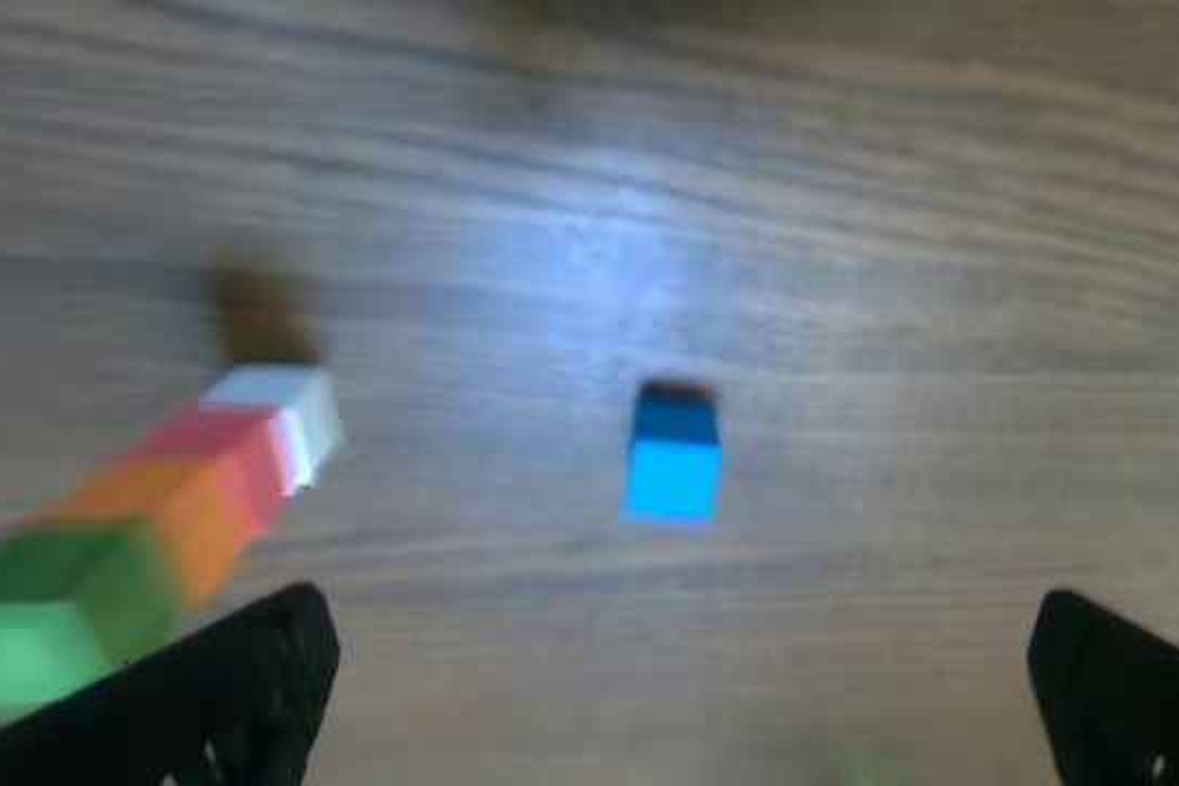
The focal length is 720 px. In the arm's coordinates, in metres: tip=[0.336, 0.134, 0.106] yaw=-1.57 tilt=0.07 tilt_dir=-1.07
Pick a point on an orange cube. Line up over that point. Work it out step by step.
Orange cube: pixel (171, 492)
Where the gripper would land: (668, 314)
Gap right in the image ~ -0.112 m
Gap up in the image ~ -0.019 m
Image right, in the arm's axes = (cos(yaw), sin(yaw)) = (cos(-1.57), sin(-1.57)) = (0.001, -1.000)
Image up, in the arm's axes = (-sin(yaw), cos(yaw)) = (1.000, 0.001)
Move = gap right * image right + gap up * image up = -0.112 * (0.001, -1.000) + (-0.019) * (1.000, 0.001) = (-0.019, 0.112) m
Target = tip + move = (0.336, 0.134) + (-0.019, 0.112) = (0.317, 0.246) m
Distance to move = sqrt((-0.019)**2 + 0.112**2) = 0.114 m
Lined up already (within 0.02 m)? 0.114 >= 0.02, so no
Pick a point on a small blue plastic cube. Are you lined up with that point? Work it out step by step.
Small blue plastic cube: pixel (675, 446)
Where the gripper would land: (668, 314)
Gap right in the image ~ 0.002 m
Gap up in the image ~ -0.032 m
Image right, in the arm's axes = (cos(yaw), sin(yaw)) = (cos(-1.57), sin(-1.57)) = (0.001, -1.000)
Image up, in the arm's axes = (-sin(yaw), cos(yaw)) = (1.000, 0.001)
Move = gap right * image right + gap up * image up = 0.002 * (0.001, -1.000) + (-0.032) * (1.000, 0.001) = (-0.032, -0.002) m
Target = tip + move = (0.336, 0.134) + (-0.032, -0.002) = (0.304, 0.132) m
Distance to move = sqrt((-0.032)**2 + (-0.002)**2) = 0.032 m
Lined up (within 0.02 m)? 0.032 >= 0.02, so no
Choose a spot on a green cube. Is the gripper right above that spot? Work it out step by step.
Green cube: pixel (84, 597)
Where the gripper would land: (668, 314)
Gap right in the image ~ -0.111 m
Gap up in the image ~ -0.022 m
Image right, in the arm's axes = (cos(yaw), sin(yaw)) = (cos(-1.57), sin(-1.57)) = (0.001, -1.000)
Image up, in the arm's axes = (-sin(yaw), cos(yaw)) = (1.000, 0.001)
Move = gap right * image right + gap up * image up = -0.111 * (0.001, -1.000) + (-0.022) * (1.000, 0.001) = (-0.022, 0.111) m
Target = tip + move = (0.336, 0.134) + (-0.022, 0.111) = (0.314, 0.245) m
Distance to move = sqrt((-0.022)**2 + 0.111**2) = 0.113 m
Lined up (within 0.02 m)? 0.113 >= 0.02, so no
